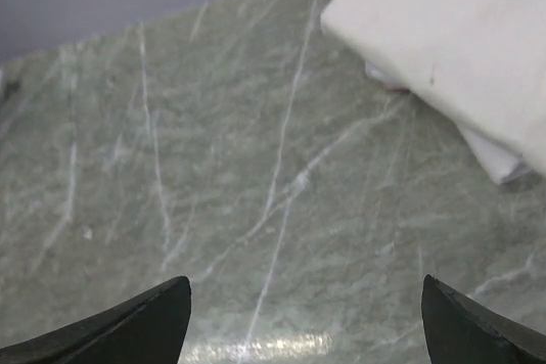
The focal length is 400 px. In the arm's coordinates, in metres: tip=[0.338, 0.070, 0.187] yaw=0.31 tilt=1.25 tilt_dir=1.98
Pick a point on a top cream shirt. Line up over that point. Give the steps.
Top cream shirt: at (514, 77)
Where the gripper would land: (375, 342)
Error right in the image: about 0.109 m
Error up in the image: about 0.151 m
Image right, in the arm's axes = (cos(yaw), sin(yaw)) = (cos(0.31), sin(0.31)) = (0.952, 0.305)
Image up, in the arm's axes = (-sin(yaw), cos(yaw)) = (-0.305, 0.952)
Move = error right * image right + error up * image up = 0.109 * (0.952, 0.305) + 0.151 * (-0.305, 0.952) = (0.058, 0.177) m
Goal = tip + move = (0.338, 0.070) + (0.058, 0.177) = (0.396, 0.247) m
Length of the move = sqrt(0.058^2 + 0.177^2) = 0.186 m
Lined up to begin with (within 0.02 m)? 0.186 >= 0.02, so no
